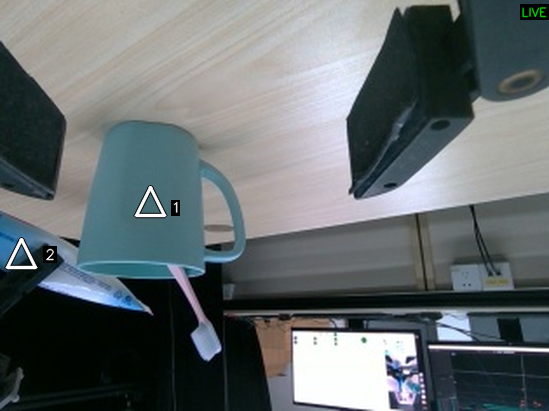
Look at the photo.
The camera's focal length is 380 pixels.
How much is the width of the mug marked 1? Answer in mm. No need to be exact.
106
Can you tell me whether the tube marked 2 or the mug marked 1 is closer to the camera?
mug
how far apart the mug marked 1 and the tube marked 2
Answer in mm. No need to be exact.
158
